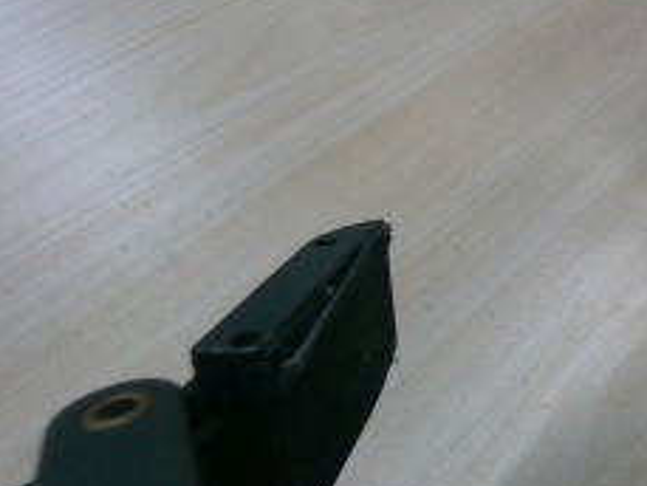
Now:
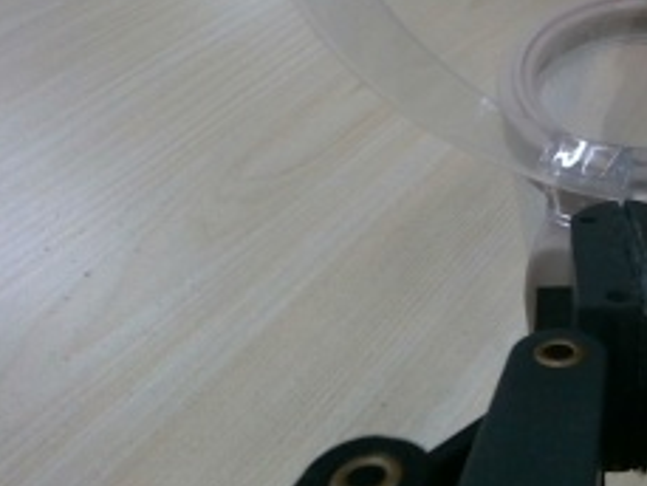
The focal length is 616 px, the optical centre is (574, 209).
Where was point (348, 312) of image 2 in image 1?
[480, 101]
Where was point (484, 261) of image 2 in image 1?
[619, 75]
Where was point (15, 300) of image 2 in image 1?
[151, 59]
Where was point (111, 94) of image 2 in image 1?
out of view
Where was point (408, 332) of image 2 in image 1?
[541, 124]
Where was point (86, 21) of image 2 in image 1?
out of view
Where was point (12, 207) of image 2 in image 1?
out of view
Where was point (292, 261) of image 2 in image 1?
[422, 54]
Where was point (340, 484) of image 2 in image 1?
on the gripper
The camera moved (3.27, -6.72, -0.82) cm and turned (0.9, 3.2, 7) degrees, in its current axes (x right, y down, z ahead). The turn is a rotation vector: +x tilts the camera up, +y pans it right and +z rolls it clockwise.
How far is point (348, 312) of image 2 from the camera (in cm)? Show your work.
In image 1: (480, 101)
Lens distortion: small
Corrected for the turn = (480, 101) rotated by (-0.9, -3.2, -7) degrees = (433, 124)
Disparity in y = 124 - 312 = -188 px
Pixels from centre = 124 - 209 = -85 px
Depth = (focal length * move down - pixels from centre * move ahead) / disparity = (616 * (-6.72) - (-85) * (-0.82)) / (-188) = (-4139.52 - 69.7) / (-188) = -4209.22 / (-188) = 22.4 cm
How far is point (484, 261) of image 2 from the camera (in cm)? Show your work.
In image 1: (619, 75)
Lens distortion: small
Corrected for the turn = (619, 75) rotated by (-0.9, -3.2, -7) degrees = (569, 83)
Disparity in y = 83 - 261 = -178 px
Pixels from centre = 83 - 209 = -126 px
Depth = (focal length * move down - pixels from centre * move ahead) / disparity = (616 * (-6.72) - (-126) * (-0.82)) / (-178) = (-4139.52 - 103.32) / (-178) = -4242.84 / (-178) = 23.8 cm
